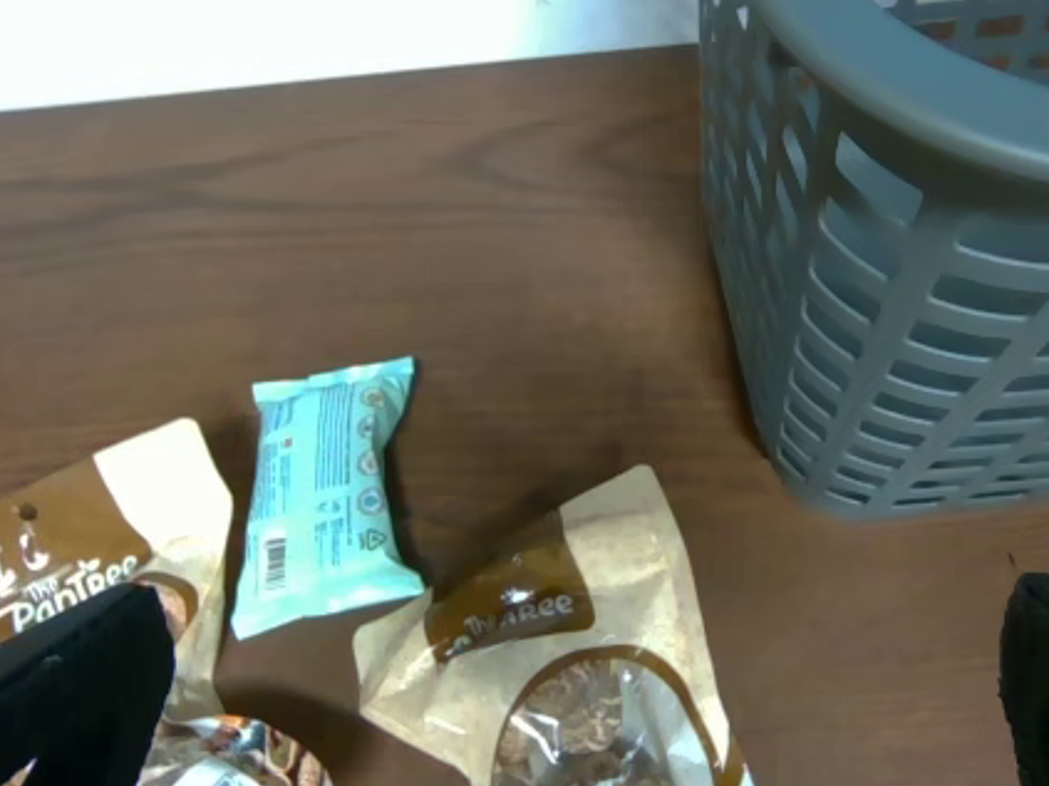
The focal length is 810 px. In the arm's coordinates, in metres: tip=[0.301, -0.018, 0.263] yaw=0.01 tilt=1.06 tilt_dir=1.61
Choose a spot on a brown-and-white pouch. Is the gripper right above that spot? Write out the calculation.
Brown-and-white pouch: at (23, 559)
Where the gripper would land: below the picture
Offset right in the picture ≈ -0.238 m
Offset up in the picture ≈ 0.092 m
Picture right, in the arm's axes = (cos(yaw), sin(yaw)) = (cos(0.01), sin(0.01)) = (1.000, 0.010)
Picture up, in the arm's axes = (-sin(yaw), cos(yaw)) = (-0.010, 1.000)
Move = offset right * picture right + offset up * picture up = -0.238 * (1.000, 0.010) + 0.092 * (-0.010, 1.000) = (-0.239, 0.090) m
Goal = tip + move = (0.301, -0.018) + (-0.239, 0.090) = (0.062, 0.072) m
Distance to move = sqrt((-0.239)^2 + 0.090^2) = 0.255 m
Lined up (within 0.02 m)? 0.255 >= 0.02, so no
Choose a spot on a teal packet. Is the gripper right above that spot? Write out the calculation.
Teal packet: at (326, 492)
Where the gripper would land: below the picture
Offset right in the picture ≈ -0.114 m
Offset up in the picture ≈ 0.127 m
Picture right, in the arm's axes = (cos(yaw), sin(yaw)) = (cos(0.01), sin(0.01)) = (1.000, 0.010)
Picture up, in the arm's axes = (-sin(yaw), cos(yaw)) = (-0.010, 1.000)
Move = offset right * picture right + offset up * picture up = -0.114 * (1.000, 0.010) + 0.127 * (-0.010, 1.000) = (-0.115, 0.126) m
Goal = tip + move = (0.301, -0.018) + (-0.115, 0.126) = (0.186, 0.108) m
Distance to move = sqrt((-0.115)^2 + 0.126^2) = 0.171 m
Lined up (within 0.02 m)? 0.171 >= 0.02, so no
